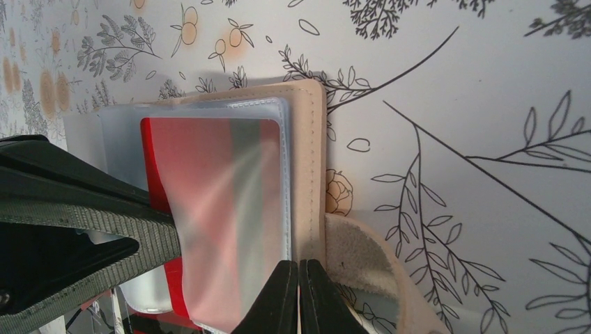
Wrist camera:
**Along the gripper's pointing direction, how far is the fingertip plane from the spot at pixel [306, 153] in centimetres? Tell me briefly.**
Around 1.2 cm forward.

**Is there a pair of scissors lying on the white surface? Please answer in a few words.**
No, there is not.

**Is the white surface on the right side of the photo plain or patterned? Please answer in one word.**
Patterned

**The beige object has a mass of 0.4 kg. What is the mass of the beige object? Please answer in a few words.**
0.4 kg

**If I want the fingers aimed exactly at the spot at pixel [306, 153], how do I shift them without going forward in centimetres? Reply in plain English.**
0.1 cm right and 3.7 cm up in the gripper's own frame.

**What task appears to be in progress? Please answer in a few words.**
Manipulating an object with a gripper

